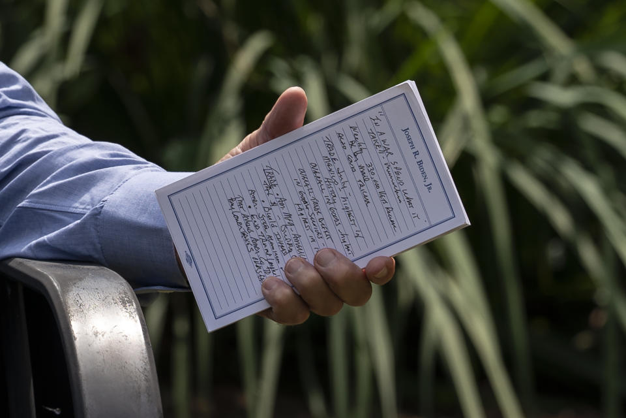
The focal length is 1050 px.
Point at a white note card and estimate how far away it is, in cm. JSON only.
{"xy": [312, 201], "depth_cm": 65.7}
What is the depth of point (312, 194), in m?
0.657
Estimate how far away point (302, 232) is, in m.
0.660
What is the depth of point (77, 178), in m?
0.682
